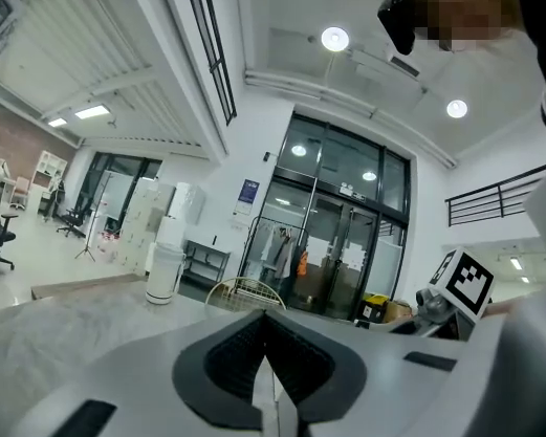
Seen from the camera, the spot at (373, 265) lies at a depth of 3.12 m.
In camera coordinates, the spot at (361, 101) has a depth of 3.07 m.
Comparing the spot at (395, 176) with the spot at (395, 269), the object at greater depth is the spot at (395, 176).
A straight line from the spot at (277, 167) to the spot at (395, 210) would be 2.97 m long.
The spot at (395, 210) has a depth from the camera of 3.33 m.
